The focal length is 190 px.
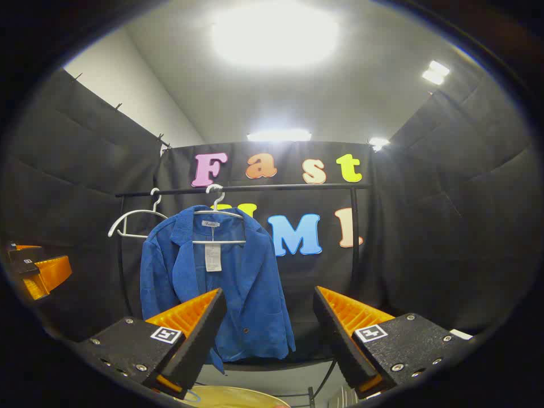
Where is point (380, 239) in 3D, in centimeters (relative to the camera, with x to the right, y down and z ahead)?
(71.8, 26.1, 102.4)

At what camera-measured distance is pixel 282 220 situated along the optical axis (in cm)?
118.7

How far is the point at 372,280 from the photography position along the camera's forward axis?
3.161ft

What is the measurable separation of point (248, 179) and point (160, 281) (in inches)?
40.05

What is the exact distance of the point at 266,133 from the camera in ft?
10.37

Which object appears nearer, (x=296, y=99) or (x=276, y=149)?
(x=276, y=149)

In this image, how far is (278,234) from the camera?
115.6 centimetres

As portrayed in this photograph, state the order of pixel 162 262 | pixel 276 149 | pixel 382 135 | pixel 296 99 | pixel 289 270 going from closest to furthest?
pixel 162 262 → pixel 289 270 → pixel 276 149 → pixel 296 99 → pixel 382 135

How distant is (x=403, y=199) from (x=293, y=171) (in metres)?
0.80

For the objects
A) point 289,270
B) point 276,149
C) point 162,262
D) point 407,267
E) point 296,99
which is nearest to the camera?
point 162,262

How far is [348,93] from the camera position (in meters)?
2.08

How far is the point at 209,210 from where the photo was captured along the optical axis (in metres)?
0.51

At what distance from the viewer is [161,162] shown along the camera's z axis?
51.17 inches

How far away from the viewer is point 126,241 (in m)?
0.85

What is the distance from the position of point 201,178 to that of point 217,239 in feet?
2.98

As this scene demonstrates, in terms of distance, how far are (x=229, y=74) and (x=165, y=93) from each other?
3.478ft

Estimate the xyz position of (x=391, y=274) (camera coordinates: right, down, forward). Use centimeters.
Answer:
(72.7, 48.0, 84.7)

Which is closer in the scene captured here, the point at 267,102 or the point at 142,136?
the point at 142,136

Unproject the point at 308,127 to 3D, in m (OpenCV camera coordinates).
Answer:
(0.676, -1.599, 3.038)

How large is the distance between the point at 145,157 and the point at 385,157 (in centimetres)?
183.6

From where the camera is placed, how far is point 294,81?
196.6cm

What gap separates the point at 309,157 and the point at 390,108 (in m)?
2.38
